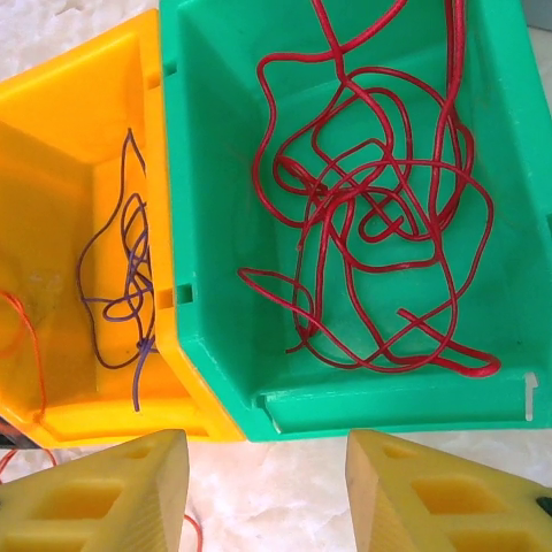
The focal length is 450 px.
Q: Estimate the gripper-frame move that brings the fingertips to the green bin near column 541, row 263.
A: 75 millimetres right; 23 millimetres up; 44 millimetres forward
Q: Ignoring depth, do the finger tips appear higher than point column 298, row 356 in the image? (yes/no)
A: no
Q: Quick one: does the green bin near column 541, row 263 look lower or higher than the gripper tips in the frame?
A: higher
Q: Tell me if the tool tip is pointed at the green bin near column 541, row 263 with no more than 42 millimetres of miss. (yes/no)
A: no
